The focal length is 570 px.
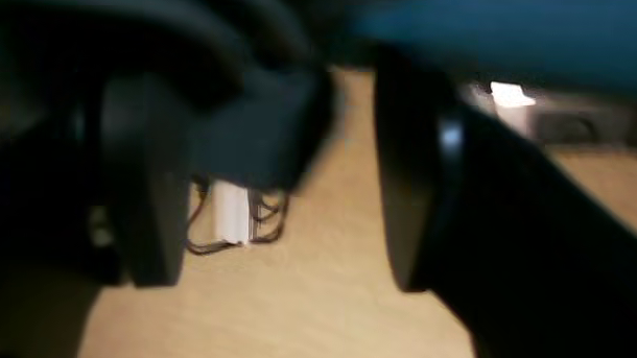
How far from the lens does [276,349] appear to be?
1.073m

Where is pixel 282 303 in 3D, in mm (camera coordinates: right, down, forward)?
(-66, 214, 1031)

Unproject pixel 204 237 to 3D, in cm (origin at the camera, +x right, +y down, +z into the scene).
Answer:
(-20.3, 10.1, 101.6)

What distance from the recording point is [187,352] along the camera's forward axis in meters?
1.128

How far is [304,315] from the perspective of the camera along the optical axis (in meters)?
1.029

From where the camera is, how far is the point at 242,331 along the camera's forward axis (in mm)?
1074

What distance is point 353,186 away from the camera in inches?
36.01

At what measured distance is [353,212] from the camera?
0.933 m

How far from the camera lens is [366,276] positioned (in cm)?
97.2

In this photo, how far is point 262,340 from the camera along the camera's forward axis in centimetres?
107.1

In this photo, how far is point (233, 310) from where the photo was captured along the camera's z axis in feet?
3.488
